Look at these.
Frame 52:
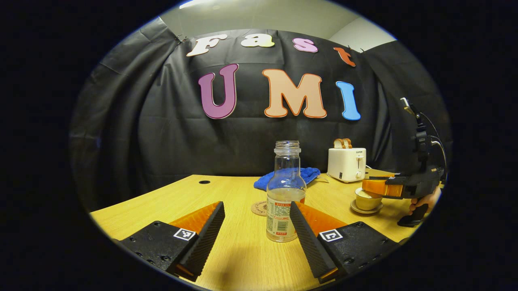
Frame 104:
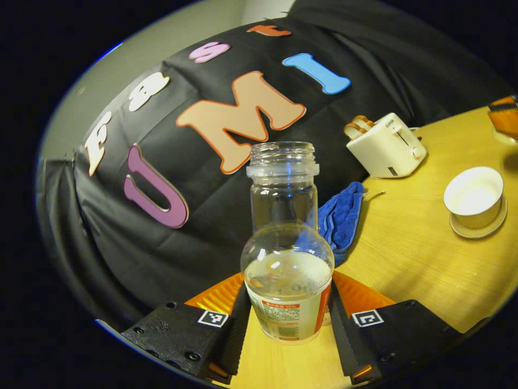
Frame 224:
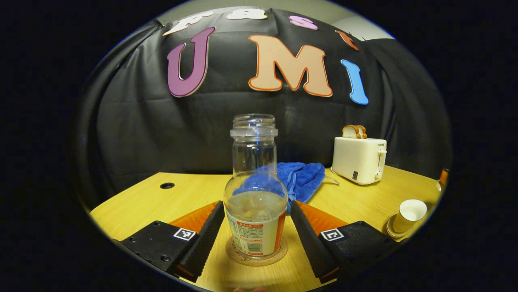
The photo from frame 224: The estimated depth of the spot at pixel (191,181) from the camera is 15 inches.
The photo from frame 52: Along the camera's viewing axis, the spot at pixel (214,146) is 25 inches out.
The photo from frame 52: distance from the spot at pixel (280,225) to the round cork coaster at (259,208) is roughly 6 inches
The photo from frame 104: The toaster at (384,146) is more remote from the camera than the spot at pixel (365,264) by 3 inches.
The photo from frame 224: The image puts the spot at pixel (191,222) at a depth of 3 inches.
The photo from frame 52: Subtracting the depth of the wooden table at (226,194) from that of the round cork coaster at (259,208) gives -4 inches.
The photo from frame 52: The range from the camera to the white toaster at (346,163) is 17 inches.
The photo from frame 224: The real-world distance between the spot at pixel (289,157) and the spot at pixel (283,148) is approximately 2 inches.
